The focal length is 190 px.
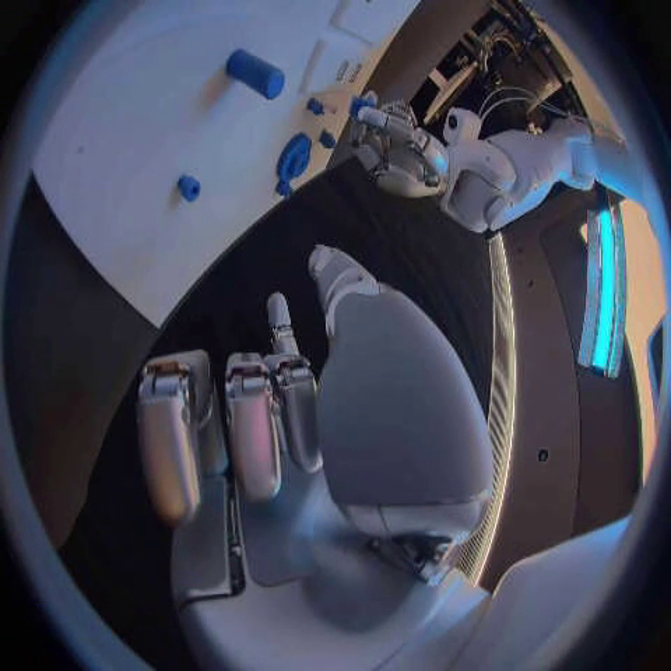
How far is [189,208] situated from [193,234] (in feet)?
0.109

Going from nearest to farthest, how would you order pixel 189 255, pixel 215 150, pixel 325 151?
pixel 215 150 < pixel 189 255 < pixel 325 151

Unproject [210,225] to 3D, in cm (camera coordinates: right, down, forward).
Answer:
(-13.3, -9.6, 16.9)

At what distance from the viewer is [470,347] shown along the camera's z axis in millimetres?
1079

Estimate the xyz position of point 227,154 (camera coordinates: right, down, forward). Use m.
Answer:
(-0.090, -0.125, 0.119)

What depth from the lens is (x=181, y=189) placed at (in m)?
0.093

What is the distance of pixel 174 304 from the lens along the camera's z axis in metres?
0.185

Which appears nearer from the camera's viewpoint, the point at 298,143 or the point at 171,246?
the point at 171,246

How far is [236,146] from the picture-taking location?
0.400 feet

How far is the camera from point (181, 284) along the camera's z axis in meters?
0.179

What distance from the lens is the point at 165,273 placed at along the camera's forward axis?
14.1 cm

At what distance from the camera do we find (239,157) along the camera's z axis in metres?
0.137

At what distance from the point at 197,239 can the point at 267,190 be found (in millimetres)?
119

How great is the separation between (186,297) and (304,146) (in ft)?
0.731

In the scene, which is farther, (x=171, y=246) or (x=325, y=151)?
(x=325, y=151)

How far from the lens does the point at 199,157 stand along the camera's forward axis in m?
0.093

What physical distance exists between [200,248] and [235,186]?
68 millimetres

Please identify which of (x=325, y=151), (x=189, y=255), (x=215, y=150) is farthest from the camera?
(x=325, y=151)

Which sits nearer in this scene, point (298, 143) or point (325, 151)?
point (298, 143)

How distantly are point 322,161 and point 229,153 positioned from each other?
0.248m

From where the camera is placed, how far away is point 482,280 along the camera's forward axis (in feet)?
4.788

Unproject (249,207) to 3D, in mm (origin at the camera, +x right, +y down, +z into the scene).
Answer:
(-110, -138, 219)

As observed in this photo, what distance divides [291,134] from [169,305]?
0.223 m
